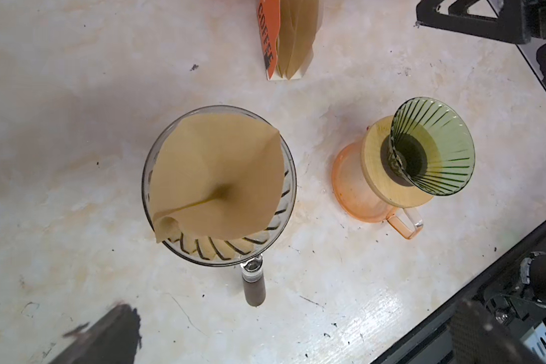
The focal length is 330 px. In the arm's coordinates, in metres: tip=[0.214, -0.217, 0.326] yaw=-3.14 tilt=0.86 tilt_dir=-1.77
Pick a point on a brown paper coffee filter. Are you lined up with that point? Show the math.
Brown paper coffee filter: at (218, 178)
Spot straight below the gripper: (226, 290)
Gap right in the image ~ -0.020 m
Gap up in the image ~ 0.089 m
Image right, in the arm's axes = (cos(yaw), sin(yaw)) = (cos(-3.14), sin(-3.14)) = (-1.000, -0.002)
Image up, in the arm's axes = (-sin(yaw), cos(yaw)) = (0.002, -1.000)
Move = gap right * image right + gap up * image up = -0.020 * (-1.000, -0.002) + 0.089 * (0.002, -1.000) = (0.020, -0.089) m
Goal = tip + move = (0.214, -0.217) + (0.020, -0.089) = (0.234, -0.306) m
Distance to move = sqrt(0.020**2 + (-0.089)**2) = 0.091 m
Lined up (within 0.02 m)? 0.091 >= 0.02, so no
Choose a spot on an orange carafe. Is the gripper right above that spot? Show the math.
Orange carafe: at (357, 183)
Spot straight below the gripper: (226, 290)
Gap right in the image ~ 0.141 m
Gap up in the image ~ 0.108 m
Image right, in the arm's axes = (cos(yaw), sin(yaw)) = (cos(-3.14), sin(-3.14)) = (-1.000, -0.002)
Image up, in the arm's axes = (-sin(yaw), cos(yaw)) = (0.002, -1.000)
Move = gap right * image right + gap up * image up = 0.141 * (-1.000, -0.002) + 0.108 * (0.002, -1.000) = (-0.141, -0.108) m
Goal = tip + move = (0.214, -0.217) + (-0.141, -0.108) = (0.073, -0.325) m
Distance to move = sqrt((-0.141)**2 + (-0.108)**2) = 0.178 m
Lined up (within 0.02 m)? 0.178 >= 0.02, so no
